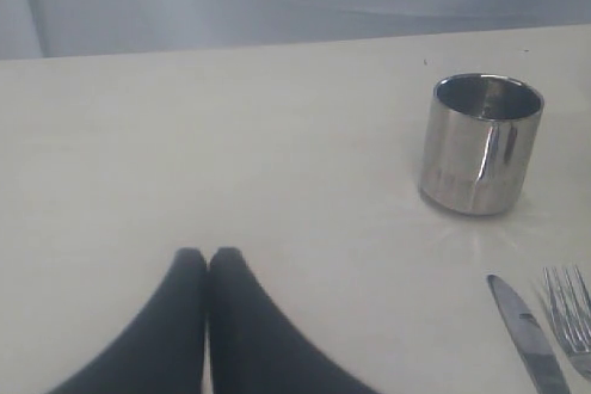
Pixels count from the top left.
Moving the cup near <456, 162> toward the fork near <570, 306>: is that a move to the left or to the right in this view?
Right.
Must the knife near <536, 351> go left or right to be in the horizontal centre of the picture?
Left.
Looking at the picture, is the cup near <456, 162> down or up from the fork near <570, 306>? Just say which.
Up.
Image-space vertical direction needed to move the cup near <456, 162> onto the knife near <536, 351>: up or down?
Down.
